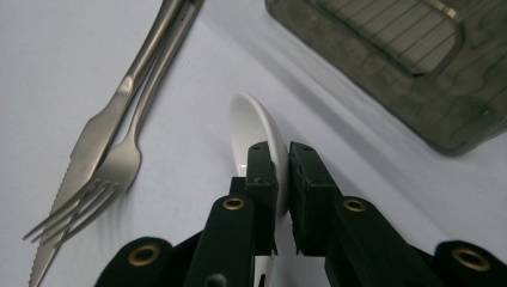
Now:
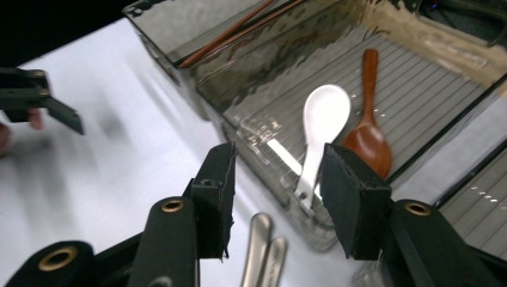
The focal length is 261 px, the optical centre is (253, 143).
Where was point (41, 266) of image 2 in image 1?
on the gripper
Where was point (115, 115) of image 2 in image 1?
out of view
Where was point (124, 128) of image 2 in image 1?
out of view
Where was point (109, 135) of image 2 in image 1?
out of view
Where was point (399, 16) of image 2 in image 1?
out of view
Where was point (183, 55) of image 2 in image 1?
out of view
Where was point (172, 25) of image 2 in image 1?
out of view
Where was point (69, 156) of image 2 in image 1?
out of view
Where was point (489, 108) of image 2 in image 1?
out of view
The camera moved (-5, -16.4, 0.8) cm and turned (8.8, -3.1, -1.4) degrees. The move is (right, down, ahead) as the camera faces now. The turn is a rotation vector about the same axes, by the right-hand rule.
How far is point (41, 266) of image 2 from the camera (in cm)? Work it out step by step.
In image 1: it moves with the camera, so can't triangulate
Depth ≈ 5.1 cm
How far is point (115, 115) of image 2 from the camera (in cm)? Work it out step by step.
In image 1: out of view, so can't triangulate
Depth ≈ 32.1 cm
